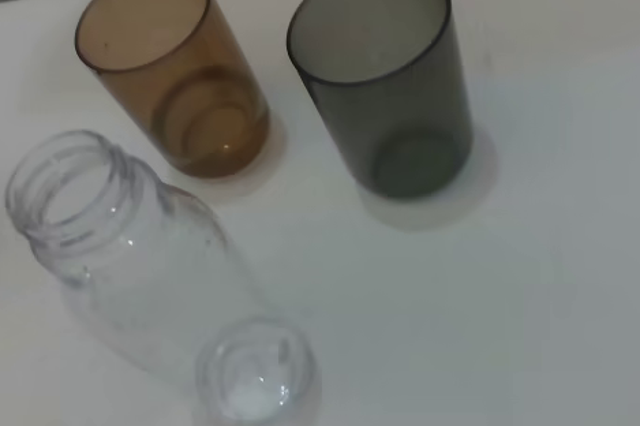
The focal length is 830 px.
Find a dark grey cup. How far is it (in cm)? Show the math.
Position in the image: (371, 44)
Edges: (309, 93), (460, 68)
Size in pixels = sqrt((460 - 309)**2 + (93 - 68)**2) = 153 px
Physical size ~ 6.7 cm
Distance = focal length * physical size / size in pixels = 830 * 6.7 / 153 = 36.3 cm
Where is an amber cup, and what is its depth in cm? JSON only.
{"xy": [156, 40], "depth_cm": 43.2}
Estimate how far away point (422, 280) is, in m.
0.390
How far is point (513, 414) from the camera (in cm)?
34.8
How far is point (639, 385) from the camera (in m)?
0.342
